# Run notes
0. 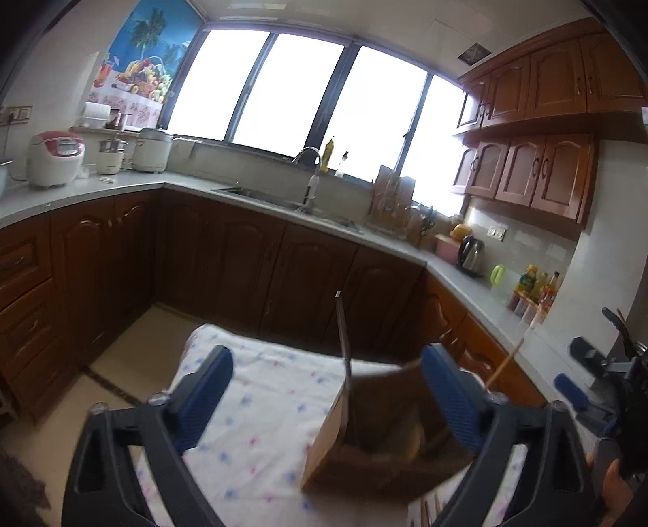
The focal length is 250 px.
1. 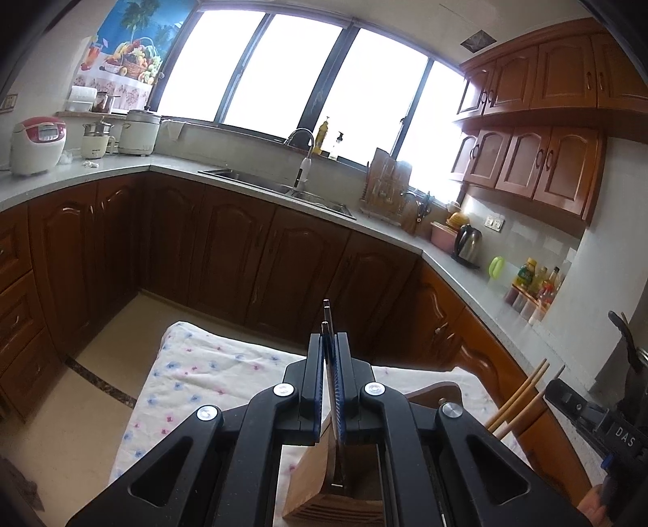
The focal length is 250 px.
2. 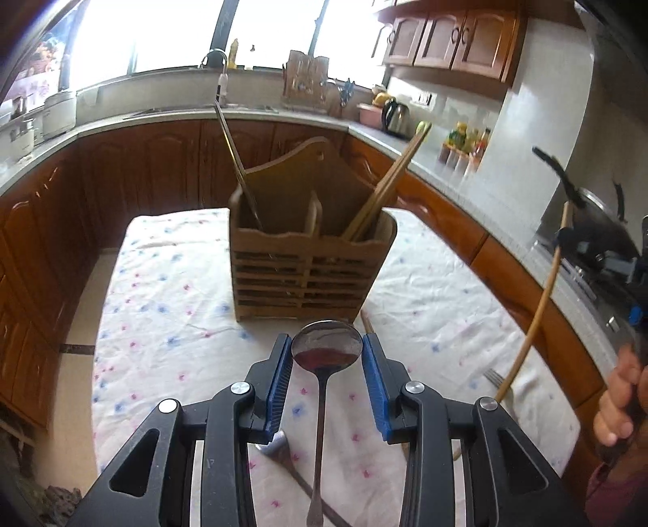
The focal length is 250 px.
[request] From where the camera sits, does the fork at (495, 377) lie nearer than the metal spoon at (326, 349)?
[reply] No
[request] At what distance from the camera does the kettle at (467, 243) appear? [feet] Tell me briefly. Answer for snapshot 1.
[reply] Depth: 3.9 feet.
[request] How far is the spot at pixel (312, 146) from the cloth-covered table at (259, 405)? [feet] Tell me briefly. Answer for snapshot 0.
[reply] Around 5.5 feet.
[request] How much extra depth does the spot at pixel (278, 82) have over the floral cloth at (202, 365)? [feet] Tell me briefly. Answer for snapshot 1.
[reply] 3.4 feet.
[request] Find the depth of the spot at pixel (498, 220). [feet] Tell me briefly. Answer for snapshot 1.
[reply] Somewhere near 4.1 feet.
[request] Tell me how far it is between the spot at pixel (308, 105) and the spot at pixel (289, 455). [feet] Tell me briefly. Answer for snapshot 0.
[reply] About 6.2 feet, straight-line.
